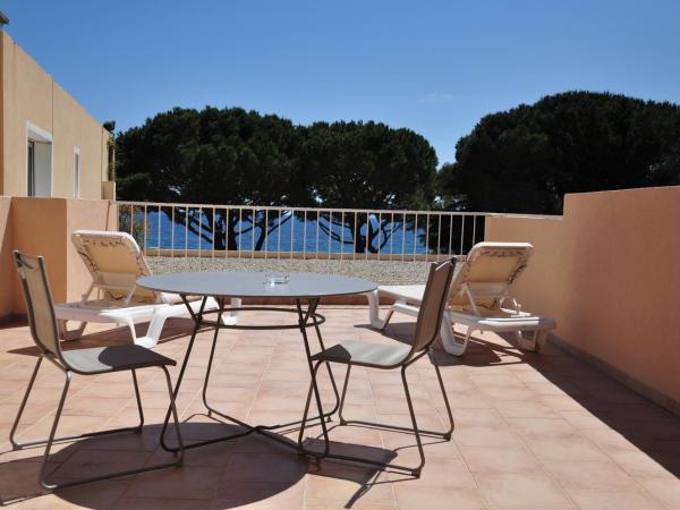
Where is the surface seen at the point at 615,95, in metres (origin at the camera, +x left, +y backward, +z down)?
(-8.47, -21.14, -4.89)

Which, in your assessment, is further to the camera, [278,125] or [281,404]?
[278,125]

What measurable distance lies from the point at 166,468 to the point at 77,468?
1.06ft

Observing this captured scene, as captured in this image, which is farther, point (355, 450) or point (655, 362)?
point (655, 362)

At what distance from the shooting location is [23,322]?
5645 mm

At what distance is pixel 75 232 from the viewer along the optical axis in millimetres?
4887

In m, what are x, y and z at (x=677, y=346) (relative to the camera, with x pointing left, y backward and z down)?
(-1.73, -3.54, 0.47)

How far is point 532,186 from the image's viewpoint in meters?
19.6

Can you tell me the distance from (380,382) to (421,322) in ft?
5.10

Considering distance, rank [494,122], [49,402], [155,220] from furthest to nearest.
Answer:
[494,122], [155,220], [49,402]

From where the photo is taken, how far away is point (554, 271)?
5.46 meters

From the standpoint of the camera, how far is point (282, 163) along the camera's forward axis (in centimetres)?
2031

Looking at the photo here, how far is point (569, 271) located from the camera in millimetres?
5164

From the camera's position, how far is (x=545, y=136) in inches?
790

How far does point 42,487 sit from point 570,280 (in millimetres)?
3952

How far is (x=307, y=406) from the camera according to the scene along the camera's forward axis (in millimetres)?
2809

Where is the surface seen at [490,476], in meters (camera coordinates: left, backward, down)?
(-0.57, -2.60, 0.84)

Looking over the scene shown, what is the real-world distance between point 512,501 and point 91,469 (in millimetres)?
1531

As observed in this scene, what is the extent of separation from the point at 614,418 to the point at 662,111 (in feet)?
62.8

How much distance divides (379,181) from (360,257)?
9.77 metres

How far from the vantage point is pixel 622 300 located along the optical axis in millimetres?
4250

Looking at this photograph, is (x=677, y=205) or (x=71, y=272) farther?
(x=71, y=272)

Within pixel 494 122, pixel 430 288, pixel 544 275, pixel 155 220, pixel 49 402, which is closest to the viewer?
pixel 430 288
